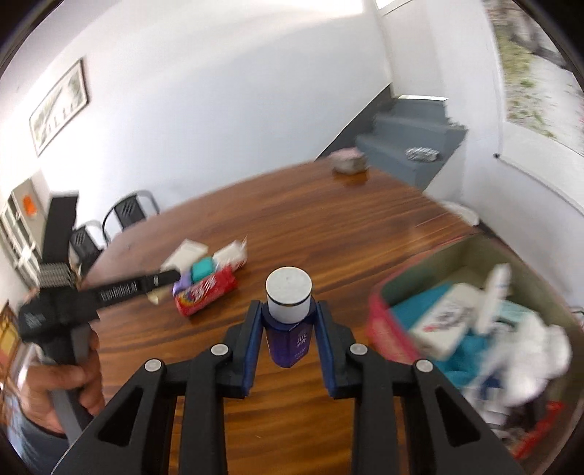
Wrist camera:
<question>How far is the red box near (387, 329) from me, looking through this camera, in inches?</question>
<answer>6.6</answer>
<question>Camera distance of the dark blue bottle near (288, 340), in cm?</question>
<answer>10.9</answer>
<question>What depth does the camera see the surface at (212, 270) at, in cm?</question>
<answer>34.2</answer>
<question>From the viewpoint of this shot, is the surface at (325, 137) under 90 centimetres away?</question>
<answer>no</answer>
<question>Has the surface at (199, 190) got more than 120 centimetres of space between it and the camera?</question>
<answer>yes</answer>
